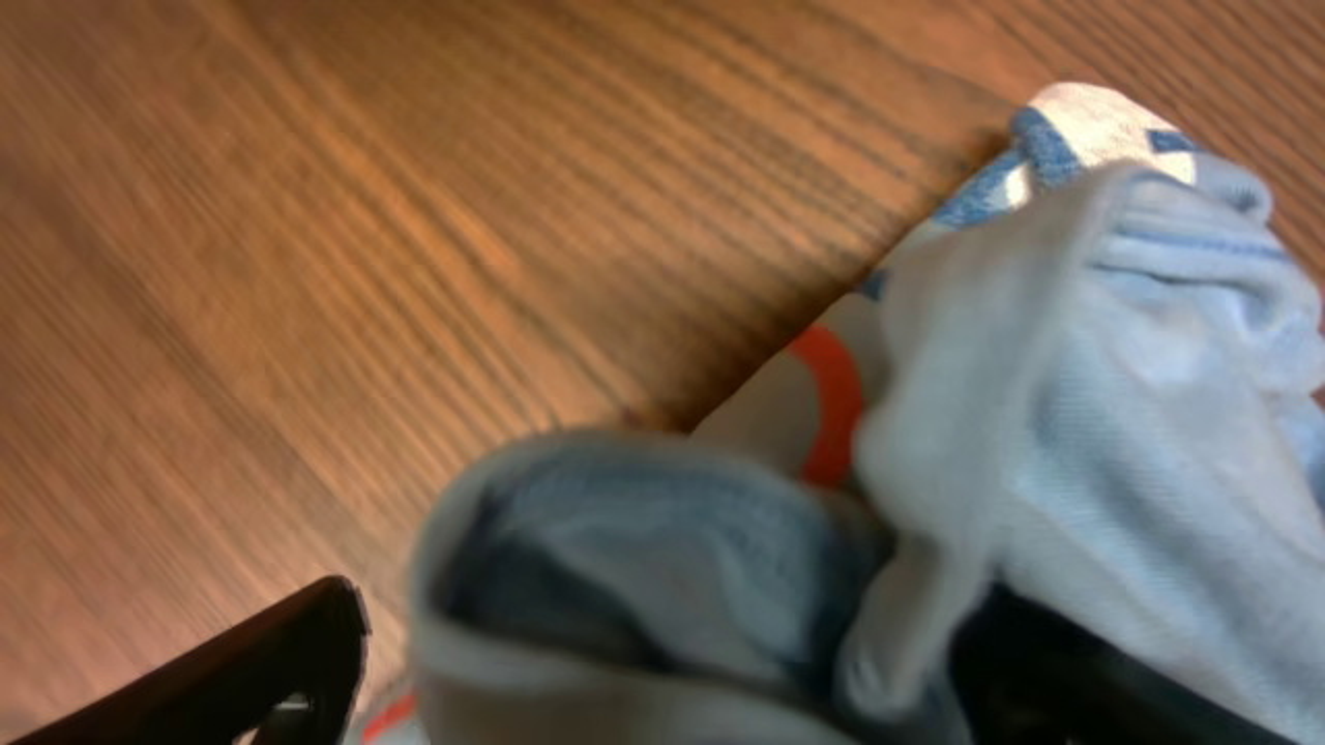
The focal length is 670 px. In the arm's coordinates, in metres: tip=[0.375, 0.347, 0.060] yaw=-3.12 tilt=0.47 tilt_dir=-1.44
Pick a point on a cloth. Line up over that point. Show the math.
Cloth: pixel (1046, 288)
Where the gripper would land: (662, 577)
Gap right in the picture ≈ 0.050 m
Gap up in the picture ≈ 0.045 m
Picture right, in the arm's axes = (cos(yaw), sin(yaw)) = (cos(-3.12), sin(-3.12)) = (-1.000, -0.022)
Picture up, in the arm's axes = (-sin(yaw), cos(yaw)) = (0.022, -1.000)
Move = gap right × picture right + gap up × picture up = 0.050 × (-1.000, -0.022) + 0.045 × (0.022, -1.000) = (-0.049, -0.046) m
New position = tip + move = (0.375, 0.347) + (-0.049, -0.046) = (0.326, 0.301) m
Distance to move = √((-0.049)² + (-0.046)²) = 0.067 m
Lined up before moving (within 0.02 m)? 0.067 ≥ 0.02, so no
